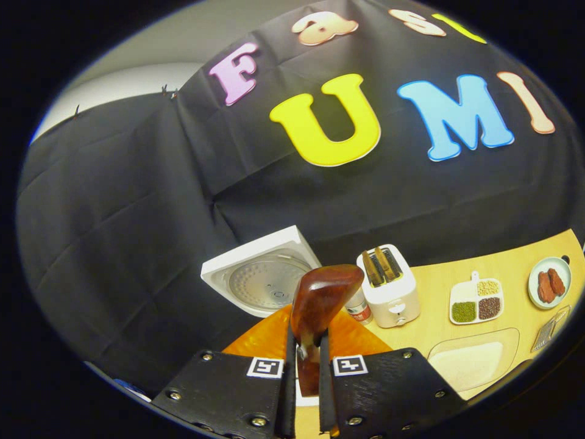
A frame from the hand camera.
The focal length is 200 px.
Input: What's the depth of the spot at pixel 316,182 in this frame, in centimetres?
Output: I'd estimate 65.0 cm.
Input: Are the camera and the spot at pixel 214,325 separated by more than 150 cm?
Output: no
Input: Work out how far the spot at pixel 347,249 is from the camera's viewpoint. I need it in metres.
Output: 0.726 m.
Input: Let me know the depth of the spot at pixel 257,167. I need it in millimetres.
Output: I'd estimate 714 mm.
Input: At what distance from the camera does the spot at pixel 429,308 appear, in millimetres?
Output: About 385 mm from the camera.
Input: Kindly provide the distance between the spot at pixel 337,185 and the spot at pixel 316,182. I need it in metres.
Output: The distance is about 0.072 m.
